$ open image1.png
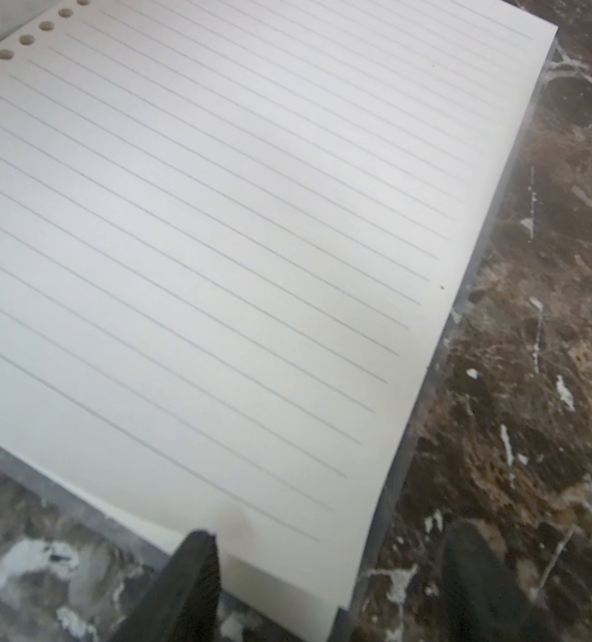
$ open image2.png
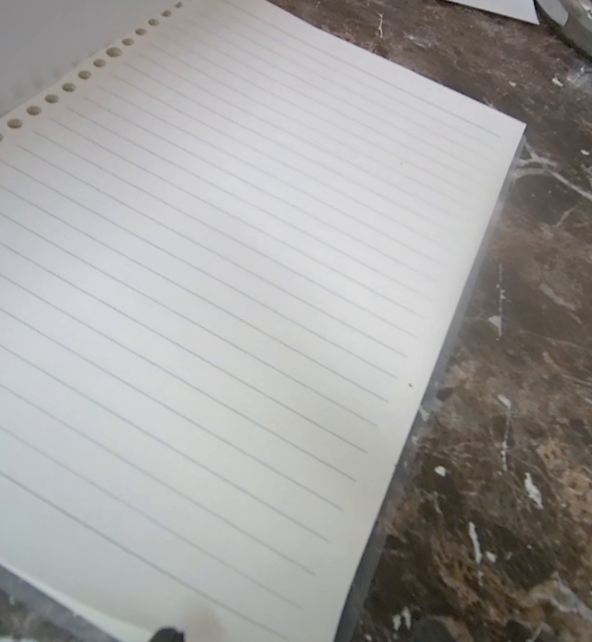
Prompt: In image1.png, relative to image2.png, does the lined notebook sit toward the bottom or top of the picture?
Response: top

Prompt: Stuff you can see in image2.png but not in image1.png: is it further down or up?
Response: up

